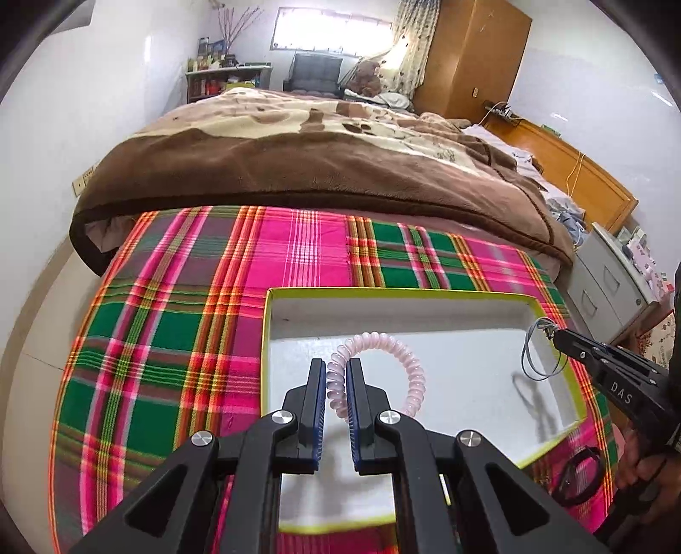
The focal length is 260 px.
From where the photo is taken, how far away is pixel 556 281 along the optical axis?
2.626ft

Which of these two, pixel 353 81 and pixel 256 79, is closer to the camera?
pixel 256 79

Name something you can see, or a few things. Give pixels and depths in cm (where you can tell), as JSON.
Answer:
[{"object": "brown blanket", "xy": [319, 162], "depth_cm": 55.7}, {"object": "pale pink spiral bracelet", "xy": [409, 362]}, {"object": "black ring", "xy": [581, 475]}]

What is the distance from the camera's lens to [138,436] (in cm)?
11.6

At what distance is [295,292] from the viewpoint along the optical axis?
18.3 centimetres

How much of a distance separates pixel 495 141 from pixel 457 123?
18.34 inches

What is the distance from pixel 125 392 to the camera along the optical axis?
13.1 centimetres

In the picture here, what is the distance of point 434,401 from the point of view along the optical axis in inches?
6.89

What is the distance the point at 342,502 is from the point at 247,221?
273 millimetres

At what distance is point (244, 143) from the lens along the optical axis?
0.522m

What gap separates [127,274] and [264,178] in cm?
40.7

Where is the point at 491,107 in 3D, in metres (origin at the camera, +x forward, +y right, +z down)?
(1.417, 1.253, -1.550)

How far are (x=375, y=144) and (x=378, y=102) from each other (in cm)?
174.4

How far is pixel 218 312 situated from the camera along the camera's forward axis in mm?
193

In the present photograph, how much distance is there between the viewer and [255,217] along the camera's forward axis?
0.903 ft

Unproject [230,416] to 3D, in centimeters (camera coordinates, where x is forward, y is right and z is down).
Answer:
(14.5, -6.8, 7.5)

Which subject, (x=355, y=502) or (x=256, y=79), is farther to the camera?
(x=256, y=79)

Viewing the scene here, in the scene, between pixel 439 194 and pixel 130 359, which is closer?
pixel 130 359
